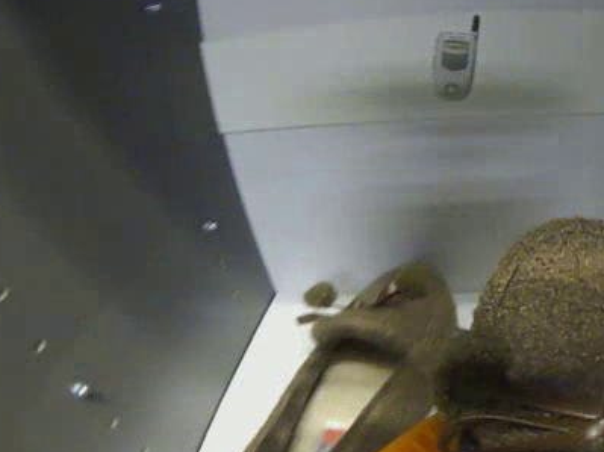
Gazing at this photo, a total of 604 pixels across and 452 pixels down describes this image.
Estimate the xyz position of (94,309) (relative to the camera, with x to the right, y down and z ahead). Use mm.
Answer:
(-108, 46, 232)

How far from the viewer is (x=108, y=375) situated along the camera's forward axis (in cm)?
23.3

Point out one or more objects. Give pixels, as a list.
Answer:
- open shoe cabinet (17, 135)

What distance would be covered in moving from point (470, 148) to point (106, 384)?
26.5 centimetres

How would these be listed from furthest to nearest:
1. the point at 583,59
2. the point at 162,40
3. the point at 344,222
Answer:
the point at 344,222
the point at 162,40
the point at 583,59

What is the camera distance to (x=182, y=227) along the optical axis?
30.9 centimetres

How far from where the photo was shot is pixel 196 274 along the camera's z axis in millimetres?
320

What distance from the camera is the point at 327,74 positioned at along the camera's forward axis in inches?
11.76

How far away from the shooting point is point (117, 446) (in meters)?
0.23

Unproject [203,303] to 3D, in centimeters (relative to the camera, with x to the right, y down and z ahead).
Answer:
(-6.9, 5.7, 32.6)

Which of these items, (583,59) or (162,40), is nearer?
(583,59)

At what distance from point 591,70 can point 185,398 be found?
336 mm

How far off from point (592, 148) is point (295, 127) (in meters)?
0.20

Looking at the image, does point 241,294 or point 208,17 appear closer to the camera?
point 208,17

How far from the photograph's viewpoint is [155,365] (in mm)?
271

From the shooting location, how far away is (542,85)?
25.5 cm

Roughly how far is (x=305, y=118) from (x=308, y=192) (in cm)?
6.3

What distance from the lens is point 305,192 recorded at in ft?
1.17
